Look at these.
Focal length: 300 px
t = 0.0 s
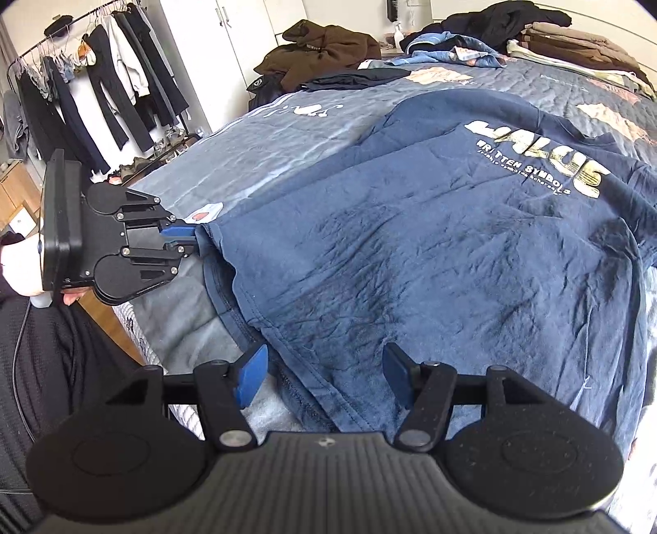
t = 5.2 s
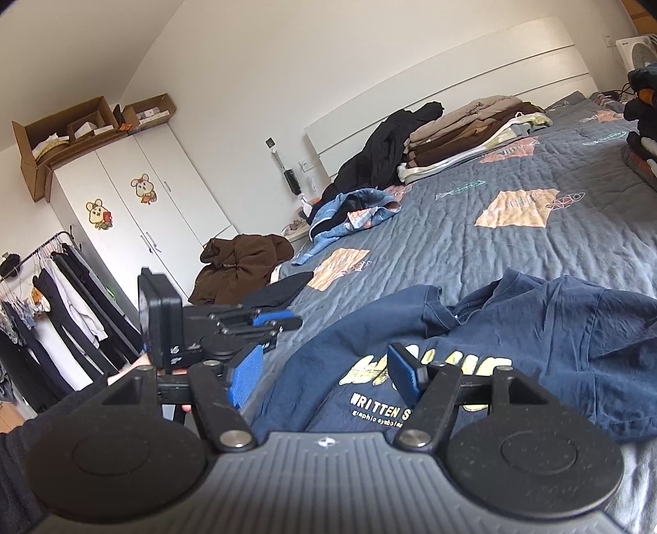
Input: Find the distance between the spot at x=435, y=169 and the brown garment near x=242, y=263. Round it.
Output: 0.89 m
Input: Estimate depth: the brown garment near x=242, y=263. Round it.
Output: 1.27 m
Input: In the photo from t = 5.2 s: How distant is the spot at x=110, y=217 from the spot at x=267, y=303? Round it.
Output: 1.70 m
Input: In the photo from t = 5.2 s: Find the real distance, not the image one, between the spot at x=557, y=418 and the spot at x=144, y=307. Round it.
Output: 0.27 m
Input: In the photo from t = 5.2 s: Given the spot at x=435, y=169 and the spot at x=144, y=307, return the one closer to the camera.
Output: The spot at x=144, y=307
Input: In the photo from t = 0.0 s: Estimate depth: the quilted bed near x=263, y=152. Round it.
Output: 0.51 m
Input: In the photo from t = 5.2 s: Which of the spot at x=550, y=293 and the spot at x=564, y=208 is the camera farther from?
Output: The spot at x=564, y=208
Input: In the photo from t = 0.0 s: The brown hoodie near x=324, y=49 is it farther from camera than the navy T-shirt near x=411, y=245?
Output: Yes
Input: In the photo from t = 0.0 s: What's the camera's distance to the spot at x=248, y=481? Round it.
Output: 0.04 m
